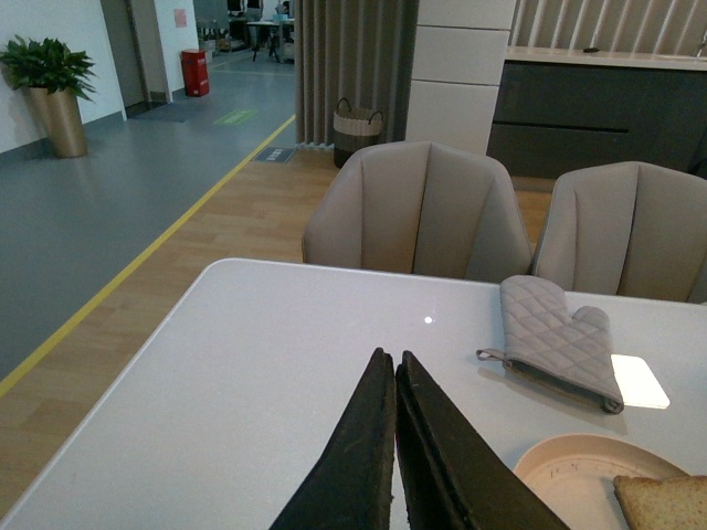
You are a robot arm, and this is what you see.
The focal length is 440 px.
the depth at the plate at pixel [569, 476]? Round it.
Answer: 45 centimeters.
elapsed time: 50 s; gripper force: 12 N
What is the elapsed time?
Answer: The elapsed time is 50 s.
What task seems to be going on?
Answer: Tabletop object handling, possibly kitchen-related
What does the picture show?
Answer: A dark gripper reaches over a white table that holds a quilted oven mitt and a plate with a slice of bread.
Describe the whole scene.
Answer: A dark two-fingered gripper extends over a white table with a grey oven mitt and a slice of bread on a plate. Two beige chairs stand on the far side of the table, with dark cabinets and a woven basket behind them. To the left, a yellow line separates the wood-look floor from a grey walkway with a potted plant and a red bin.
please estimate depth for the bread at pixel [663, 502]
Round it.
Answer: 41 centimeters.
